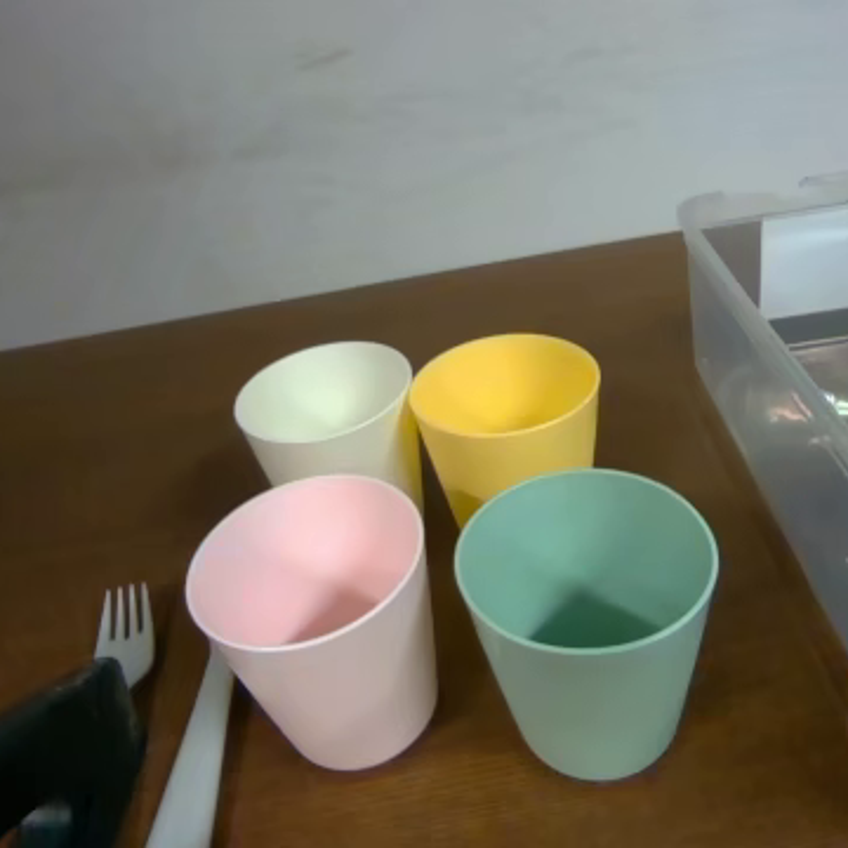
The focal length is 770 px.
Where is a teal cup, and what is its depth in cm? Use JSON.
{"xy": [587, 545], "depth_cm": 26.8}
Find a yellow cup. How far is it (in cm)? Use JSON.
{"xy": [509, 387], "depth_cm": 34.6}
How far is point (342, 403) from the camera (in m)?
0.358
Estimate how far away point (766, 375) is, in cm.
30.3
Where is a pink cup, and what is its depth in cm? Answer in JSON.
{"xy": [309, 566], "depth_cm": 28.3}
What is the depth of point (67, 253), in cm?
56.5
